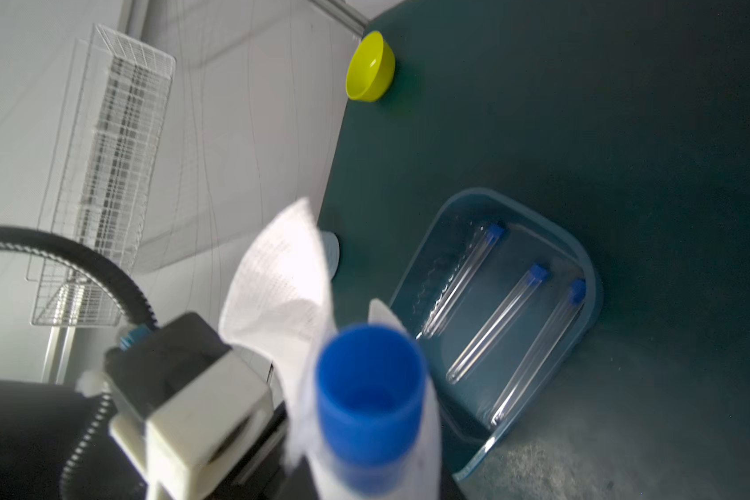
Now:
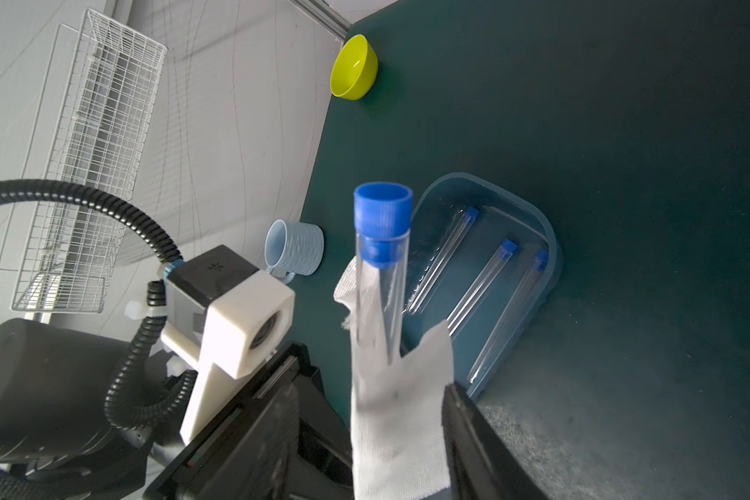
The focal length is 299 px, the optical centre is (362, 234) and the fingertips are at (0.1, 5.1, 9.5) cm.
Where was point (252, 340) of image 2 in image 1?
[211, 456]
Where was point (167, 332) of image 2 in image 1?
[116, 426]
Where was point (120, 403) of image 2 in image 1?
[77, 487]
